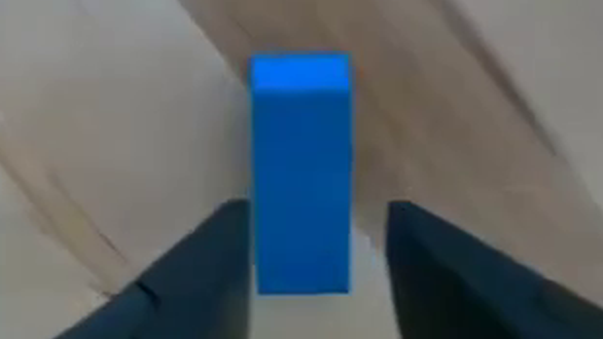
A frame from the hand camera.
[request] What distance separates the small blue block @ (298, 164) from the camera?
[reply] 10.6 cm
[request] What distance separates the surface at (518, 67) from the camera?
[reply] 13.0 cm
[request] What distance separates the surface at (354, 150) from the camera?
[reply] 13.3 cm
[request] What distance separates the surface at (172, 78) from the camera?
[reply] 12.6 cm
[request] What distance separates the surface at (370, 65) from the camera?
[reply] 12.8 cm
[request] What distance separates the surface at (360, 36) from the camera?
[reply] 12.6 cm
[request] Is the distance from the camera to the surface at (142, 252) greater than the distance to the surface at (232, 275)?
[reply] Yes
